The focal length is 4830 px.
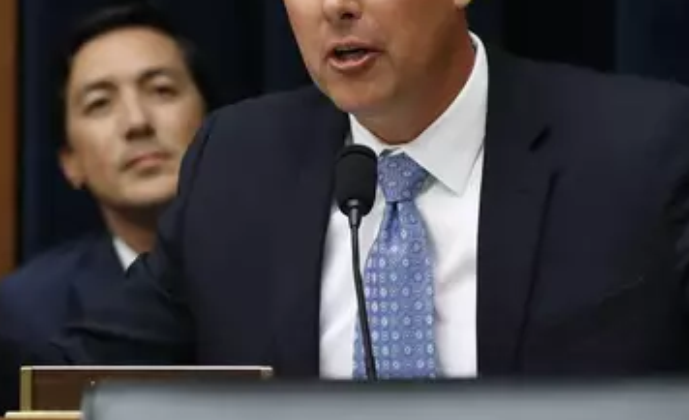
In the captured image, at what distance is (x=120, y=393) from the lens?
2388mm

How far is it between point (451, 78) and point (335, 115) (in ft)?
0.58

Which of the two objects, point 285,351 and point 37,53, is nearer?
point 285,351

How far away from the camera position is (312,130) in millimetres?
5488

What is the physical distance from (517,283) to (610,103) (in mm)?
350

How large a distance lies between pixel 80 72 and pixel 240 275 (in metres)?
2.11

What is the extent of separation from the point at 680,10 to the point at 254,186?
1755mm

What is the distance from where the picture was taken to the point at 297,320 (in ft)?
16.9

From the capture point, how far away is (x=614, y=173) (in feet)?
17.2

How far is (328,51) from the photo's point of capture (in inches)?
202

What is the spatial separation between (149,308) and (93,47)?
1.90 m

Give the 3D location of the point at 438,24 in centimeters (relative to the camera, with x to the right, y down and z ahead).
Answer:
(10, -20, 531)

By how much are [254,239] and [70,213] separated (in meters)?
2.36

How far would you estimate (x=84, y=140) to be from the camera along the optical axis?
7362mm

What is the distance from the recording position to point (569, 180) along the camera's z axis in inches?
207

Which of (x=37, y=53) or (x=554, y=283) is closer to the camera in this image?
(x=554, y=283)

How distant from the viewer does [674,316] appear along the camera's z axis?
16.9 feet

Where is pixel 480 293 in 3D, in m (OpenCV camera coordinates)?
(0.14, 0.09, 5.09)

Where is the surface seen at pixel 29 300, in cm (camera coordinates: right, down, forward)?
(-47, 13, 716)

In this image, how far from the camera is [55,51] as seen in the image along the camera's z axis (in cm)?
747

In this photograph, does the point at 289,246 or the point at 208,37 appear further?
the point at 208,37
